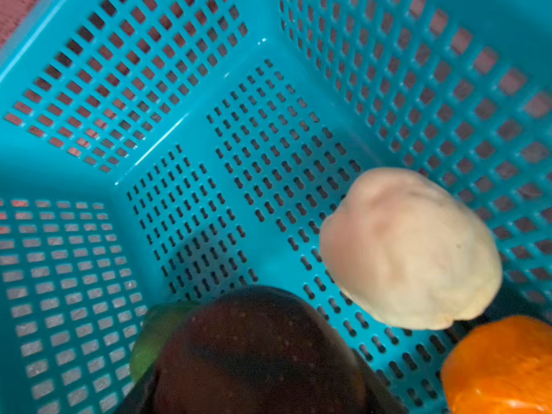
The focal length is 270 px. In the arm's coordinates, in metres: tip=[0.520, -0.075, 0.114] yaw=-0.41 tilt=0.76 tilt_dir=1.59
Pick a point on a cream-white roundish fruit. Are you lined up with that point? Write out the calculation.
Cream-white roundish fruit: pixel (408, 249)
Going straight down, the gripper lands at: (250, 367)
Offset right in the picture ≈ 0.057 m
Offset up in the picture ≈ 0.039 m
Picture right, in the arm's axes = (cos(yaw), sin(yaw)) = (cos(-0.41), sin(-0.41)) = (0.917, -0.399)
Picture up, in the arm's axes = (-sin(yaw), cos(yaw)) = (0.399, 0.917)
Move = offset right × picture right + offset up × picture up = 0.057 × (0.917, -0.399) + 0.039 × (0.399, 0.917) = (0.068, 0.013) m
Goal = tip + move = (0.520, -0.075) + (0.068, 0.013) = (0.588, -0.062) m
Distance to move = √(0.068² + 0.013²) = 0.069 m
Lined up (within 0.02 m)? 0.069 ≥ 0.02, so no
